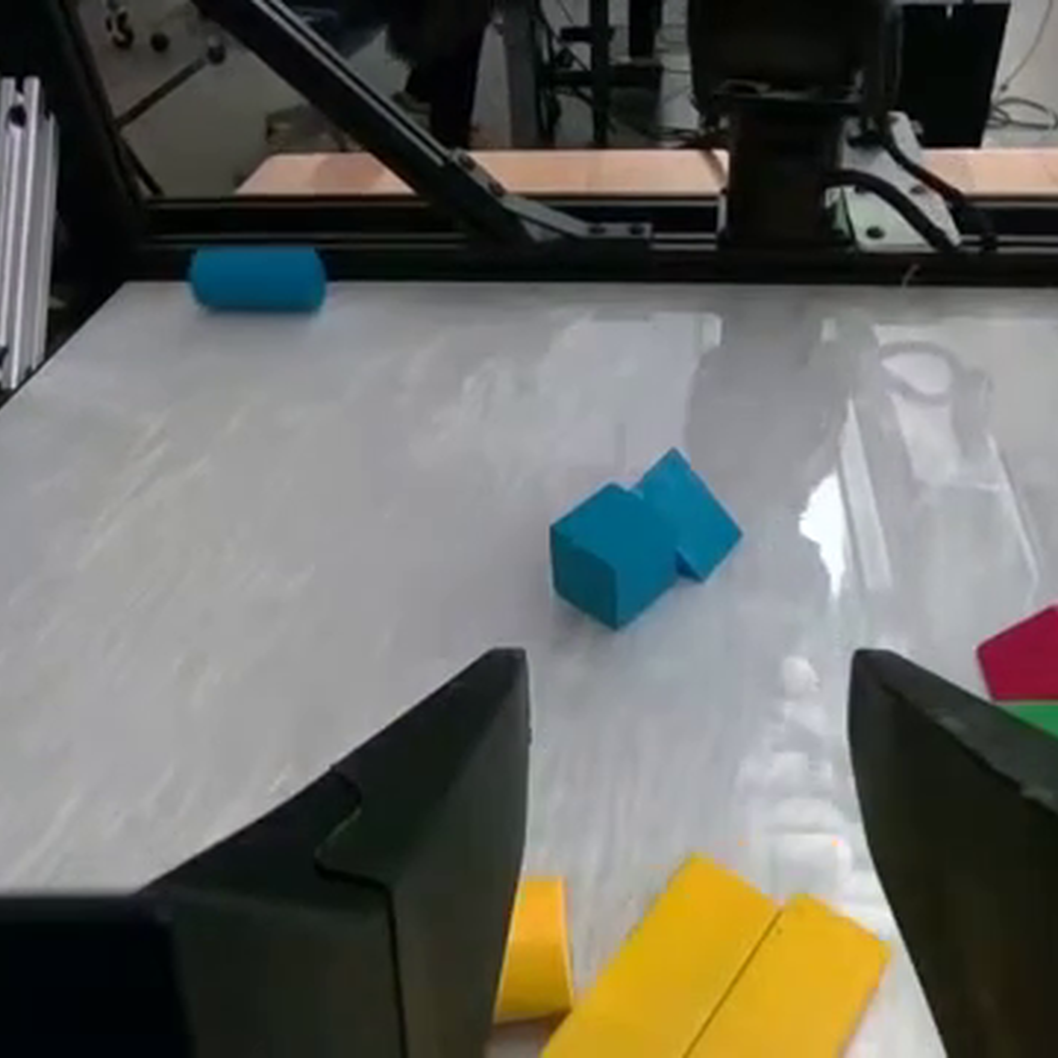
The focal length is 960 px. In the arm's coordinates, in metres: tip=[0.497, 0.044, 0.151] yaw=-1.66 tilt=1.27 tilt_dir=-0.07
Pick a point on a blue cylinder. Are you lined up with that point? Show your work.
Blue cylinder: at (248, 277)
Where the gripper would land, going straight down: below the picture
Offset right in the picture ≈ -0.190 m
Offset up in the picture ≈ 0.376 m
Picture right, in the arm's axes = (cos(yaw), sin(yaw)) = (cos(-1.66), sin(-1.66)) = (-0.089, -0.996)
Picture up, in the arm's axes = (-sin(yaw), cos(yaw)) = (0.996, -0.089)
Move = offset right × picture right + offset up × picture up = -0.190 × (-0.089, -0.996) + 0.376 × (0.996, -0.089) = (0.391, 0.156) m
New position = tip + move = (0.497, 0.044) + (0.391, 0.156) = (0.888, 0.200) m
Length of the move = √(0.391² + 0.156²) = 0.421 m
Lined up (within 0.02 m)? 0.421 ≥ 0.02, so no
